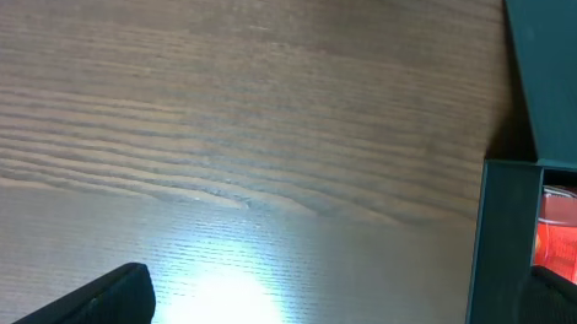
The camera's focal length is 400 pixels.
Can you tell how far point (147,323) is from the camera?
10.2 cm.
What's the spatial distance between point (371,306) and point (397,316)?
2.6 cm.
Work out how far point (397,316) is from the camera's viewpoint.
35.8 cm.
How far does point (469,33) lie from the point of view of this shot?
34.4 cm.
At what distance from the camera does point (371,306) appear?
35.8 cm.
